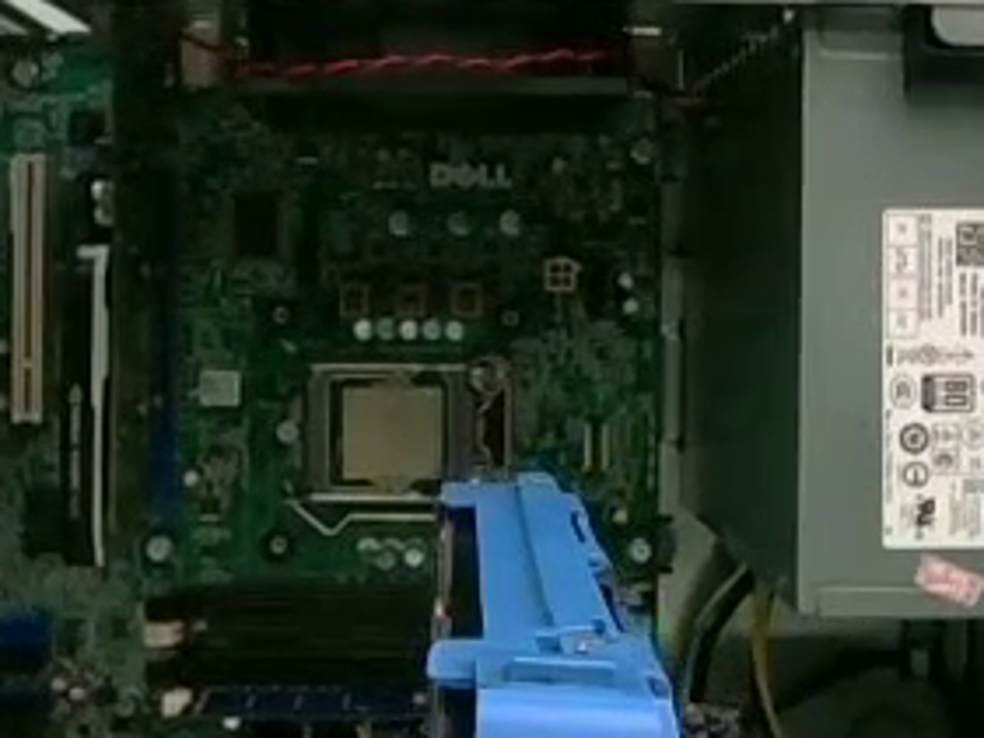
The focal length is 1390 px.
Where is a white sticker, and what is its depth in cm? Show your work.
Pixel: (968, 278)
Endpoints: (973, 211), (973, 547)
Size in the image = 547 - 211 = 336 px
Physical size ≈ 7.7 cm
Depth = focal length * physical size / size in the image = 1390 * 7.7 / 336 = 31.9 cm
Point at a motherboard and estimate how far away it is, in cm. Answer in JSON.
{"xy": [236, 309], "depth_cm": 45.1}
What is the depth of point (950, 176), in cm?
31.6
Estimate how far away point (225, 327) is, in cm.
45.1
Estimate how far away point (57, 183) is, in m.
0.45
